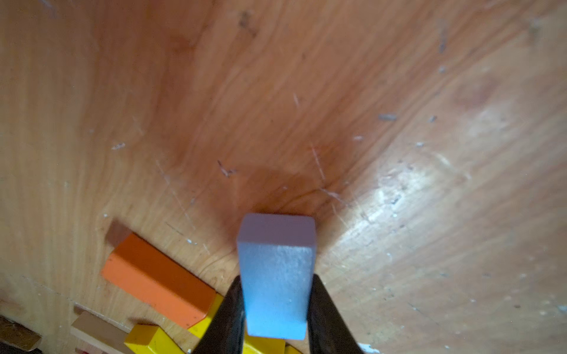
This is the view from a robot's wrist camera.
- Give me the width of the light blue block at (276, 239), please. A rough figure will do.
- I'd estimate 3 cm.
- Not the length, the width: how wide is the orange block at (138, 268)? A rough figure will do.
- Approximately 3 cm.
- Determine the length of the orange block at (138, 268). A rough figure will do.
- About 6 cm.
